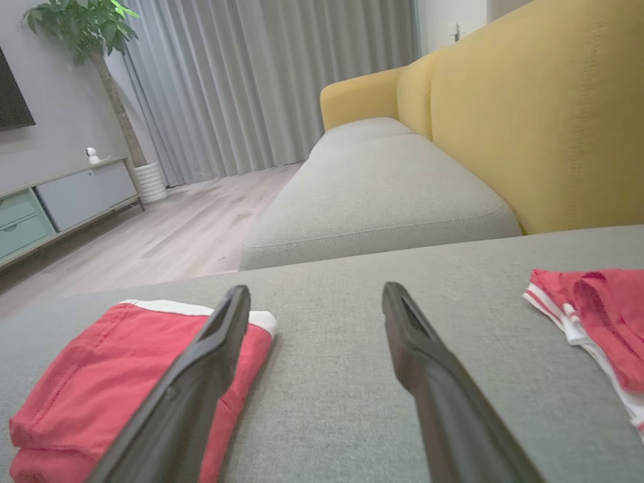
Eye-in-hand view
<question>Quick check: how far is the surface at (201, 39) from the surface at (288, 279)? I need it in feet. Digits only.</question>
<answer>12.7</answer>
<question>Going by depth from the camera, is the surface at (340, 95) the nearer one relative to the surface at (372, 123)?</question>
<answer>no</answer>
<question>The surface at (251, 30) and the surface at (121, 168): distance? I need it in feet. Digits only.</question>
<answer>6.1</answer>
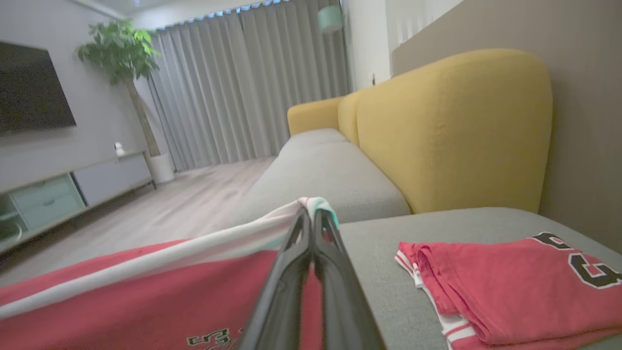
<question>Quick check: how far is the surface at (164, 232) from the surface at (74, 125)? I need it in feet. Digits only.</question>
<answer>5.9</answer>
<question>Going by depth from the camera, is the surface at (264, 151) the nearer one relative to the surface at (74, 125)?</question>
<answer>no</answer>
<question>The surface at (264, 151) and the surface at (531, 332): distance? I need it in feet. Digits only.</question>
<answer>12.8</answer>
